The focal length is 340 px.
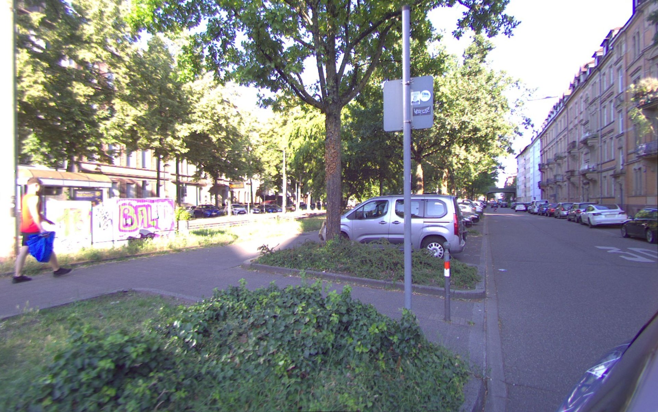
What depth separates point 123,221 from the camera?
9264 millimetres

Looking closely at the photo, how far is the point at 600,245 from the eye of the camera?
1234 centimetres

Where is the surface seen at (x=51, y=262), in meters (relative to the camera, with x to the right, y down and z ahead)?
(-5.12, 1.09, 6.39)

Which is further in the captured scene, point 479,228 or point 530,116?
point 530,116

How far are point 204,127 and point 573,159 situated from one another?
174ft

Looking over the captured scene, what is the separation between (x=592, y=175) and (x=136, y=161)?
51.9 metres

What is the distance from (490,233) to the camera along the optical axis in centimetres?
1835

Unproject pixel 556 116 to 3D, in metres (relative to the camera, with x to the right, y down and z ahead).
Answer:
(41.36, -14.61, 60.77)

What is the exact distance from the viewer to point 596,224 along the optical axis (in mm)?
21240

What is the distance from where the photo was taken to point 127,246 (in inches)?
357

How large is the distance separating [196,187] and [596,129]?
5086 cm

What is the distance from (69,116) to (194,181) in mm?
26272

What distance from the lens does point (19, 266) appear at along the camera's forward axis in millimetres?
6075

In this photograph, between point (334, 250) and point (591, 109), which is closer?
point (334, 250)

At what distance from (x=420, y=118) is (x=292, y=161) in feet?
72.2

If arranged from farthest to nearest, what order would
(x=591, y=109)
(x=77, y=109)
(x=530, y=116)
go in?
(x=591, y=109) → (x=530, y=116) → (x=77, y=109)

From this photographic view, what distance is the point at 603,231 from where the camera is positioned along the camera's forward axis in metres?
18.1

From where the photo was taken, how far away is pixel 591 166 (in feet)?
126

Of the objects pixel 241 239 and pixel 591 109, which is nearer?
pixel 241 239

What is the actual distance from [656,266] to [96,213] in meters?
13.9

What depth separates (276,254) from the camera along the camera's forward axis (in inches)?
303

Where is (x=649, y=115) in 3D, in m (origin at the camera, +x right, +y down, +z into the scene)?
(23.13, -5.92, 24.18)

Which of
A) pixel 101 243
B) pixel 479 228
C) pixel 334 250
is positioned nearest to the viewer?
pixel 334 250
